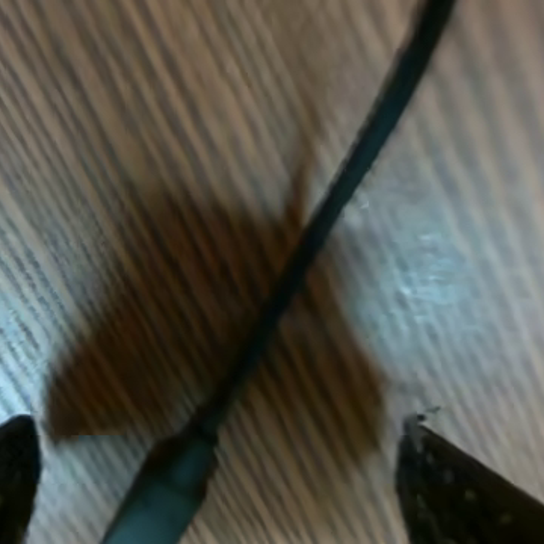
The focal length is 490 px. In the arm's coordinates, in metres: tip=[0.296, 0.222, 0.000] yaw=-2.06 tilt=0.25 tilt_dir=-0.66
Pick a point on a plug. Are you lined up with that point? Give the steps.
Plug: at (166, 487)
Spot straight below the gripper: (219, 428)
Error right in the picture: about -0.011 m
Error up in the picture: about -0.009 m
Picture right, in the arm's axes = (cos(yaw), sin(yaw)) = (cos(-2.06), sin(-2.06)) = (-0.470, -0.883)
Picture up, in the arm's axes = (-sin(yaw), cos(yaw)) = (0.883, -0.470)
Move = error right * picture right + error up * picture up = -0.011 * (-0.470, -0.883) + (-0.009) * (0.883, -0.470) = (-0.003, 0.014) m
Goal = tip + move = (0.296, 0.222) + (-0.003, 0.014) = (0.293, 0.236) m
Distance to move = sqrt((-0.003)^2 + 0.014^2) = 0.014 m
Lined up (within 0.02 m)? 0.014 < 0.02, so yes
